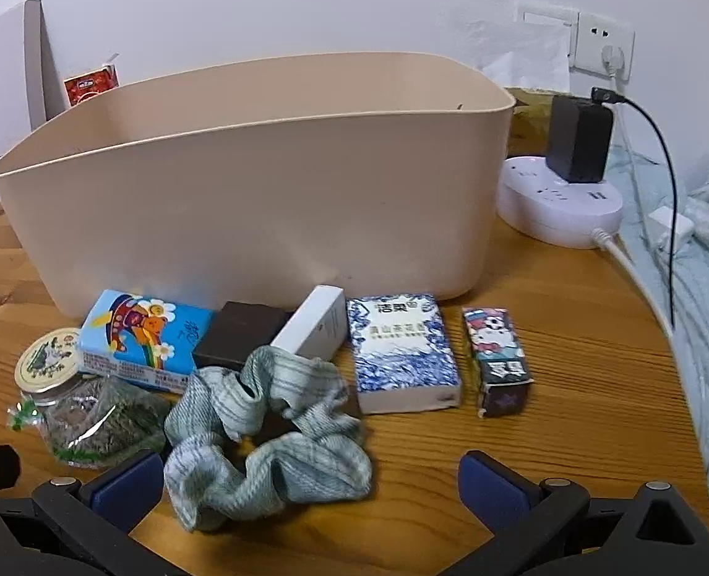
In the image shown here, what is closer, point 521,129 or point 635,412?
point 635,412

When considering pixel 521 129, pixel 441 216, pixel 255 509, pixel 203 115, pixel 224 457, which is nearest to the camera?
pixel 255 509

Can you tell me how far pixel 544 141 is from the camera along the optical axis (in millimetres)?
457

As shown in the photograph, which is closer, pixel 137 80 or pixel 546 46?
pixel 546 46

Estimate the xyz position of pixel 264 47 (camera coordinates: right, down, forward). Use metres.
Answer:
(-0.127, -0.368, 0.625)

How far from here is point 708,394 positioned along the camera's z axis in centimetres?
33.5

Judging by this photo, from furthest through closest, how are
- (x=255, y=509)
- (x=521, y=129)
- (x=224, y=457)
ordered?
(x=521, y=129), (x=224, y=457), (x=255, y=509)

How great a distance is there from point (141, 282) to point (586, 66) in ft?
2.06

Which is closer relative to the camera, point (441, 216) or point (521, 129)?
point (441, 216)

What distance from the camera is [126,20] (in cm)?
60.9

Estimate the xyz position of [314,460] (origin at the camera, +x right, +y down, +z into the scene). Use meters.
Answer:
(-0.014, 0.062, 0.157)

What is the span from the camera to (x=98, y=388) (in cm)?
19.0

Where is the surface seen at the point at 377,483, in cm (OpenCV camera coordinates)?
(1.1, 8.1, 18.0)

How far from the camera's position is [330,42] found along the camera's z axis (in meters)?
0.61

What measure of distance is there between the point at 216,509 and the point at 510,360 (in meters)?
0.14

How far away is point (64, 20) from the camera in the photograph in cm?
60.7

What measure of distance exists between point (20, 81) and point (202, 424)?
0.81 metres

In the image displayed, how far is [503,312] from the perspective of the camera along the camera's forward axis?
230mm

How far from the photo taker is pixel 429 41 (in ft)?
1.91

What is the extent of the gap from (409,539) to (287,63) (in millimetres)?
359

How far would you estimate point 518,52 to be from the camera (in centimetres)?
46.3

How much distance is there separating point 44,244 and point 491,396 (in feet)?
0.80

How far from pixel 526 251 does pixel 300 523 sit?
246 mm
